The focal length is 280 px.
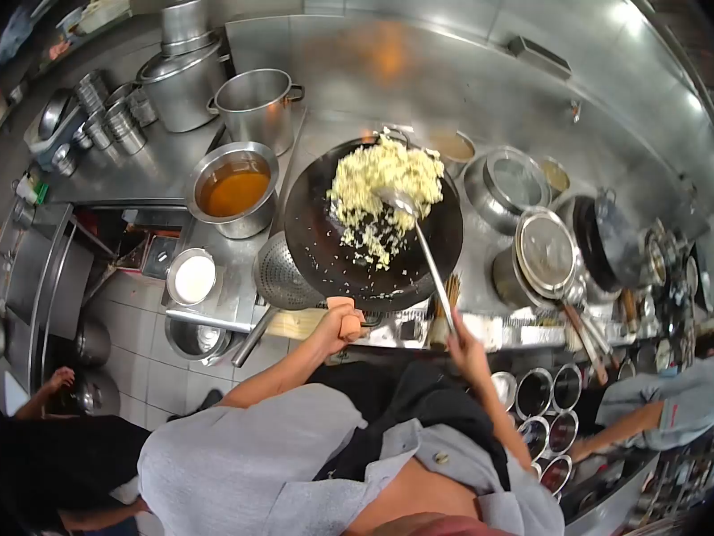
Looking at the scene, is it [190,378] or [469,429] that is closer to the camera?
[469,429]

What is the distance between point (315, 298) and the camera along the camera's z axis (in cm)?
81.8

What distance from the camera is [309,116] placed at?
1.087 m

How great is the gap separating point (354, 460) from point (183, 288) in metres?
0.713

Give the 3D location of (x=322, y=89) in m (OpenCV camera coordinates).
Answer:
(-0.157, -0.806, 1.048)

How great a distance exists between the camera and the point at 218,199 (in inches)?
30.22

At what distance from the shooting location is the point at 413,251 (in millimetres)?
724

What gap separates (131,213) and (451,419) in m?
1.876

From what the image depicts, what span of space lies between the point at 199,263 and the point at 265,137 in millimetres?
501

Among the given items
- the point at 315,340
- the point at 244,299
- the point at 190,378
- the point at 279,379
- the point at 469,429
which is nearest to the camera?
the point at 469,429

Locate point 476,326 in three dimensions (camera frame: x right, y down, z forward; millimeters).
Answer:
(330, 162, 701)

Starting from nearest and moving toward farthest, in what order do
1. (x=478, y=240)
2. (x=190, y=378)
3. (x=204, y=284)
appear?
(x=204, y=284) < (x=478, y=240) < (x=190, y=378)

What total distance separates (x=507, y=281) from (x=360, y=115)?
0.979 meters

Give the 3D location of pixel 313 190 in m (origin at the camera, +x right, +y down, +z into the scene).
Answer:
(-0.113, -0.199, 0.687)

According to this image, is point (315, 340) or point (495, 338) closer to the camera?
point (315, 340)

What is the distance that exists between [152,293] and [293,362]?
1.524 meters

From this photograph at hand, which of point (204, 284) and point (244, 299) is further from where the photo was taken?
point (244, 299)

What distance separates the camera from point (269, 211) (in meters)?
0.808

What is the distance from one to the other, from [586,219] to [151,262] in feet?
6.899

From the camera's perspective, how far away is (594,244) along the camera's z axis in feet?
2.721

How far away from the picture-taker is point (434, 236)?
0.709m

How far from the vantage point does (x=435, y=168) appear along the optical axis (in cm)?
62.7

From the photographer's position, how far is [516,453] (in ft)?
1.132
